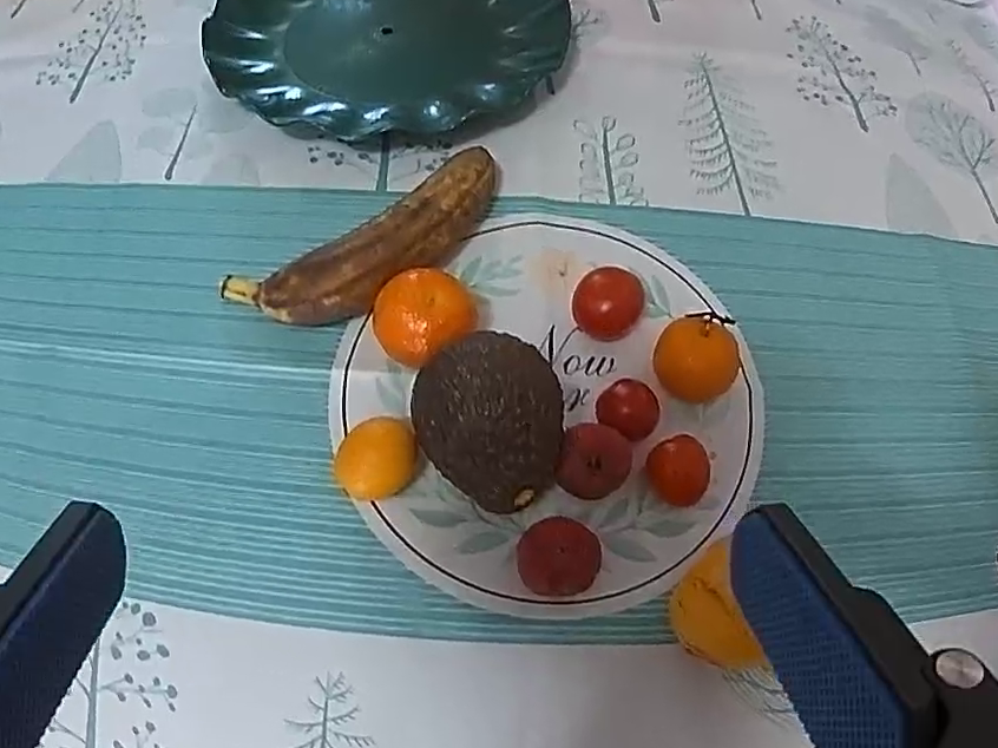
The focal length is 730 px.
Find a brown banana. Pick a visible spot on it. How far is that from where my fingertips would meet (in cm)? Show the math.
Where the fingertips would meet: pixel (418, 493), depth: about 13.1 cm
Brown banana: pixel (328, 286), depth: about 32.9 cm
Ahead = object depth - fingertip depth = 32.9 - 13.1 = 19.8 cm
Right of the fingertips: about -4.1 cm
Down from the fingertips: about -4.3 cm
Total distance = sqrt(ahead^2 + right^2 + down^2) = sqrt(19.8^2 + (-4.1)^2 + (-4.3)^2) = 20.7 cm
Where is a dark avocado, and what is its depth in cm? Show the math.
Pixel: (485, 402)
Edge pixels: (436, 355), (553, 479)
Span in pixels = sqrt((553 - 436)^2 + (479 - 355)^2) = 170 px
Actual span: about 6.6 cm
Distance = focal length * actual span / span in pixels = 730 * 6.6 / 170 = 28.3 cm
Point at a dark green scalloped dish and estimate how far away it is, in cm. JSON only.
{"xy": [380, 30], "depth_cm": 46.4}
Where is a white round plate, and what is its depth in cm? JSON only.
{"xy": [525, 264], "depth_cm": 36.7}
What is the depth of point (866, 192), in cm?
39.2
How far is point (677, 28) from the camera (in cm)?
47.6
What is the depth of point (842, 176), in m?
0.398
